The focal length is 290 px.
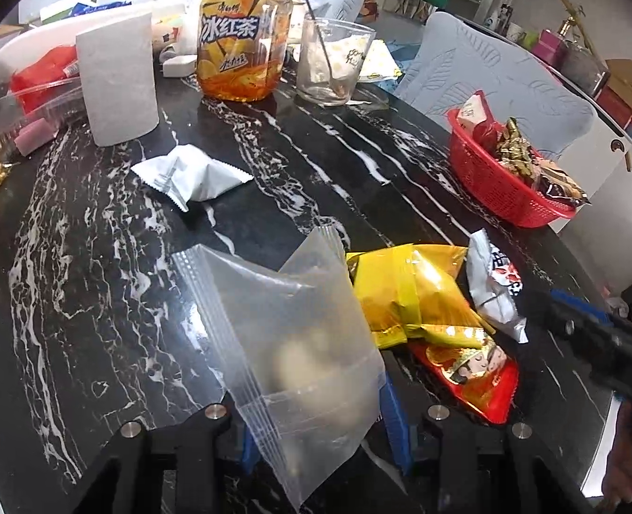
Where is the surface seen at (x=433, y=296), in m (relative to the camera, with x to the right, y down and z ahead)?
(0.055, 0.018, 0.127)

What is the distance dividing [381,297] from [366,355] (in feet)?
0.128

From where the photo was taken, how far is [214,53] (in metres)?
0.248

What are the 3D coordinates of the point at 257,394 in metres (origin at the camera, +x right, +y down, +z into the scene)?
(-0.017, 0.039, 0.075)

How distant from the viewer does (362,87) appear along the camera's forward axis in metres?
0.401

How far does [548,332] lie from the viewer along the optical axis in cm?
18.1

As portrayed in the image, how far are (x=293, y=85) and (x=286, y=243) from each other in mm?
293

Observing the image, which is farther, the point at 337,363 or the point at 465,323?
the point at 465,323

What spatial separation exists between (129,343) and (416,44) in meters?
2.040

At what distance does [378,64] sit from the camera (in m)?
0.388

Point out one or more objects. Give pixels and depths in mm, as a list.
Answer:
- table (90,294): 135 mm

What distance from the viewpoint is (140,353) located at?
124mm

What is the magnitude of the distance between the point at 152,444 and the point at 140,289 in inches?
4.16

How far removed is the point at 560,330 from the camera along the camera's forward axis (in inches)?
3.88

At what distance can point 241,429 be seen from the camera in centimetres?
7.0

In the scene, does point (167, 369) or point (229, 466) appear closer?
point (229, 466)

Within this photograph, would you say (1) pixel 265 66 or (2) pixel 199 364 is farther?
(1) pixel 265 66

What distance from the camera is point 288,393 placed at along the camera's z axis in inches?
3.17
